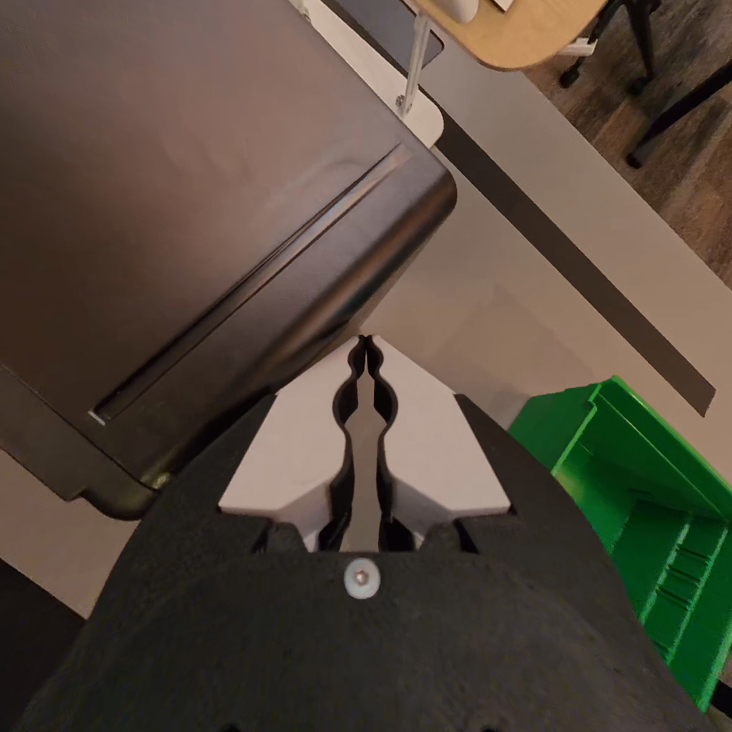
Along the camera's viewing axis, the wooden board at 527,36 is 194 mm out.
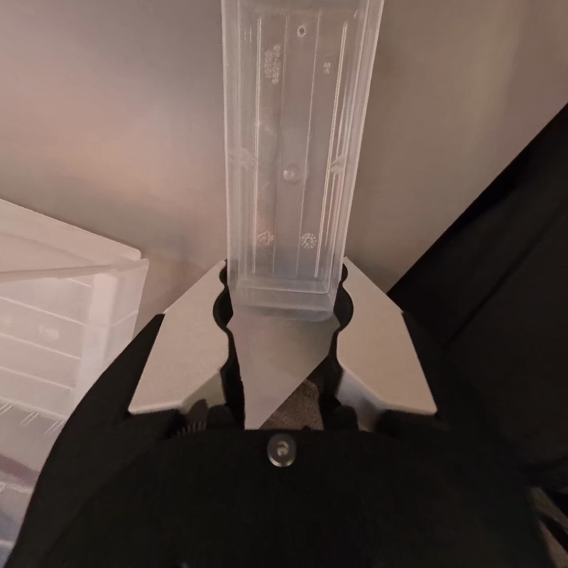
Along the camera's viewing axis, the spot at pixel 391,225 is 163 mm out.
